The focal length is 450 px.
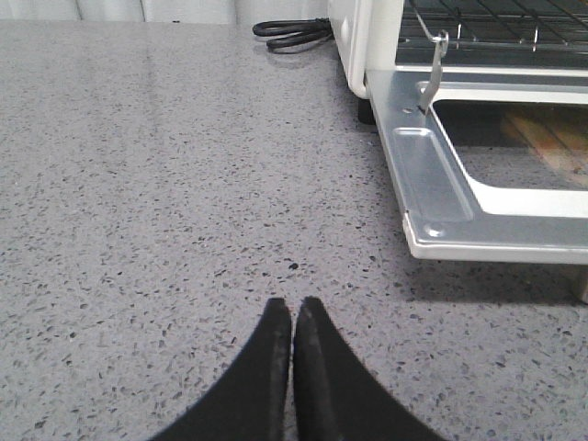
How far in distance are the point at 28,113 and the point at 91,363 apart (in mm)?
238

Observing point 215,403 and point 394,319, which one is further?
point 394,319

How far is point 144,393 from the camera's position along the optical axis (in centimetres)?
14.8

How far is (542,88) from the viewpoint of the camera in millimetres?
269

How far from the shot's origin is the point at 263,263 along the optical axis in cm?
19.9

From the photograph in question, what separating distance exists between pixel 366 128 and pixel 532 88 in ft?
0.334

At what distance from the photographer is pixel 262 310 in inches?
6.96

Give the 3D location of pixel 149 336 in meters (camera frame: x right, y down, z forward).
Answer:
(-0.053, 0.049, 0.166)

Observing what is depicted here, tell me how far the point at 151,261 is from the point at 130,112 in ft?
0.551

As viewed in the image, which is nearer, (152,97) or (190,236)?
(190,236)

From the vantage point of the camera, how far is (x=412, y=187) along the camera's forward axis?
0.593 ft

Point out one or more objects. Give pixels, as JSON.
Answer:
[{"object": "black power cord", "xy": [292, 34]}]

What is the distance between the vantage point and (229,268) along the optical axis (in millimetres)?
195

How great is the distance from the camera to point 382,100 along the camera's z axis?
249mm

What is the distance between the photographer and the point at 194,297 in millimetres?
182

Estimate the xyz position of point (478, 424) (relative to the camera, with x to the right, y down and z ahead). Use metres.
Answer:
(0.056, 0.068, 0.140)

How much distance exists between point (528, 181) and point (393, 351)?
0.148m

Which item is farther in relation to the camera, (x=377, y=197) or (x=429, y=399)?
(x=377, y=197)
